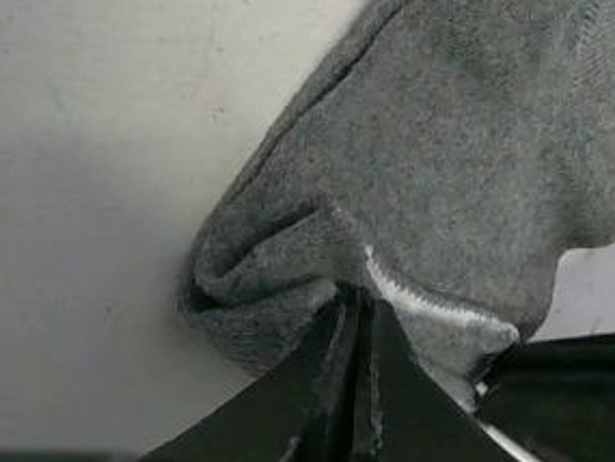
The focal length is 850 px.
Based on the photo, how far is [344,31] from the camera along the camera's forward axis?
0.14 meters

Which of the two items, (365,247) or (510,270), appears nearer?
(365,247)

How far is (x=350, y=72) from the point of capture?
0.14 meters

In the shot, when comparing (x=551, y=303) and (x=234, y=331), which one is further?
(x=551, y=303)

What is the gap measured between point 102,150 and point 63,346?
3.0 cm

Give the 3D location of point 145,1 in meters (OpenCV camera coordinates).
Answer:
(-0.022, -0.031, 0.117)

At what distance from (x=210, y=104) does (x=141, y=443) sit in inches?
2.25

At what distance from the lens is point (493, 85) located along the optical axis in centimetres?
15.8

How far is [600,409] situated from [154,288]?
0.284ft

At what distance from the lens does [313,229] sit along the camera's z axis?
144mm

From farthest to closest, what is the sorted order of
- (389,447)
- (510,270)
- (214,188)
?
(510,270)
(214,188)
(389,447)

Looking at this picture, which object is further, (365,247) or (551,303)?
(551,303)

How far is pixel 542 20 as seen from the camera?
0.15 m

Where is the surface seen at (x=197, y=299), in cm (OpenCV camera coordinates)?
(-1.7, 1.1, 13.8)

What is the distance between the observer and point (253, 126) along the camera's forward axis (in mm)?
134

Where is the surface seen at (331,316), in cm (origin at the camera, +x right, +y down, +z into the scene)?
(0.4, 1.3, 13.1)

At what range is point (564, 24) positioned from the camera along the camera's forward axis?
159 millimetres

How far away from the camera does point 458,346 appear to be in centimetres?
17.5

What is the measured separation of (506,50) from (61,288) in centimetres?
8.6

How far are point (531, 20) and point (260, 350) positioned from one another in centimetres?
7.7

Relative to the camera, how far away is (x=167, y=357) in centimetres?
14.0

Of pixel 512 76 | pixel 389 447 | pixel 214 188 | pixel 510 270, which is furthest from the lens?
pixel 510 270

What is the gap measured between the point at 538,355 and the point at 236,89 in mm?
89
